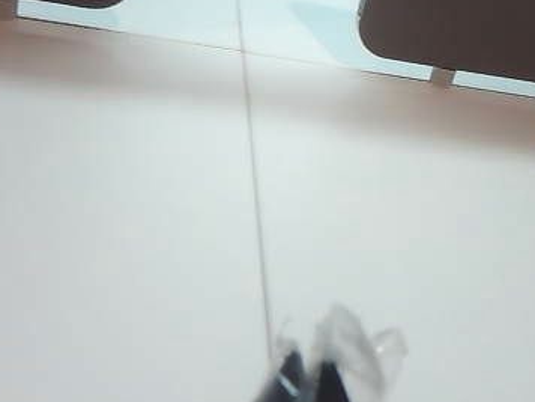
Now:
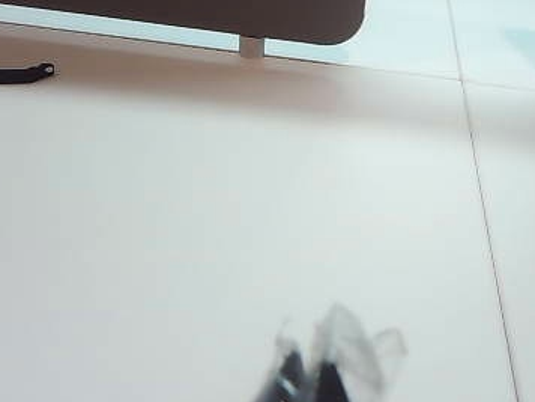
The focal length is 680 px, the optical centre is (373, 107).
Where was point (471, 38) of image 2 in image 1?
[255, 9]
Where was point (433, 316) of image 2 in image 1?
[194, 289]
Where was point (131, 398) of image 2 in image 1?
out of view
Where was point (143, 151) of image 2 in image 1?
out of view
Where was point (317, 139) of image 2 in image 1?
[77, 110]
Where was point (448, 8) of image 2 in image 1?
out of view
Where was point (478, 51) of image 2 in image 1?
[262, 23]
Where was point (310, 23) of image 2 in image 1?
out of view
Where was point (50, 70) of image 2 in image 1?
out of view
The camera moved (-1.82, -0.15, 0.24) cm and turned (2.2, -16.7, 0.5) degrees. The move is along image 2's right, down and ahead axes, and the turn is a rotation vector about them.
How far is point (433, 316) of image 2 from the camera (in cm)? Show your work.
Match in image 1: (194, 289)
Lens distortion: small
Corrected for the turn = (194, 289) rotated by (-2.2, 16.7, -0.5) degrees = (397, 312)
Parallax in x = 397 - 433 = -36 px
Pixels from centre = 397 - 373 = 24 px
Depth = (focal length * move right - pixels from centre * move ahead) / parallax = (680 * (-1.82) - 24 * 0.24) / (-36) = (-1237.6 - 5.76) / (-36) = -1243.36 / (-36) = 34.5 cm
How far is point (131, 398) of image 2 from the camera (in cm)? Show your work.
Match in image 1: out of view, so can't triangulate
Depth: about 29.1 cm
